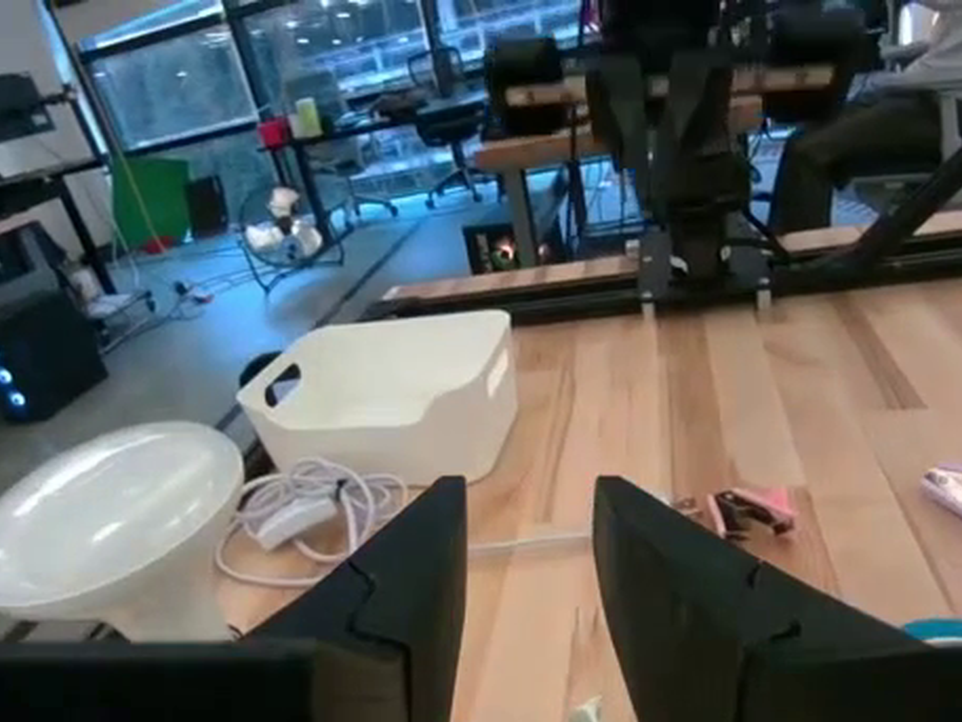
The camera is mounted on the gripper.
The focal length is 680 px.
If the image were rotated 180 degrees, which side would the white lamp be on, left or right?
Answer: Right
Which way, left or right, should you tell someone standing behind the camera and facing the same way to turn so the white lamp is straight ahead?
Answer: Left
